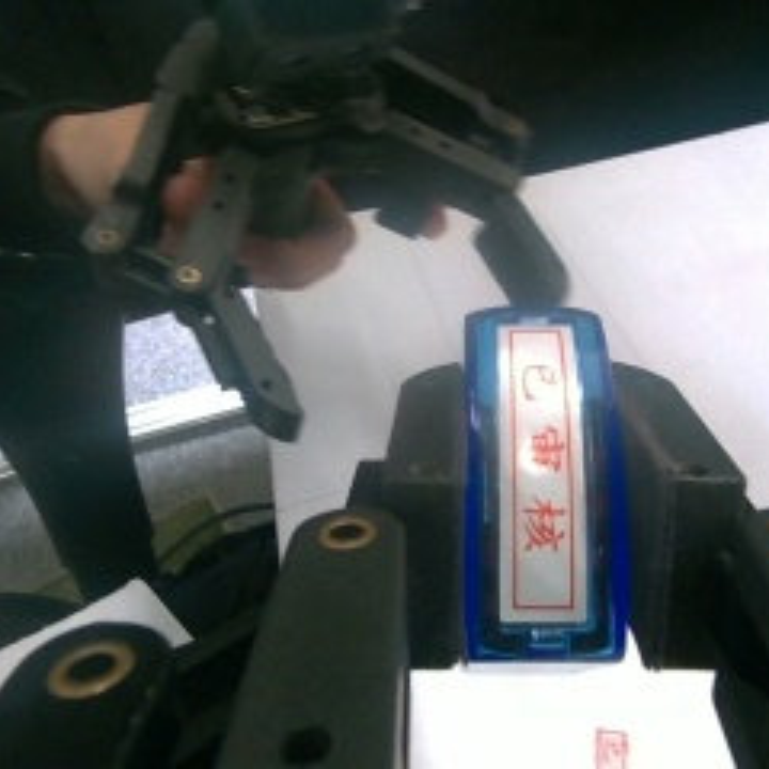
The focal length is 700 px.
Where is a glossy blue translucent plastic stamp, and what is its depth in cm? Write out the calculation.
Location: (543, 434)
Edges: (546, 312), (546, 661)
Size in pixels = 661 − 312 = 349 px
True size ≈ 4.5 cm
Distance from the camera = focal length × true size / size in pixels = 700 × 4.5 / 349 = 9.0 cm
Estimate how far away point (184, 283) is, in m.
0.186
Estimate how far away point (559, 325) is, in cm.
9.5
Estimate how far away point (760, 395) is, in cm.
34.7
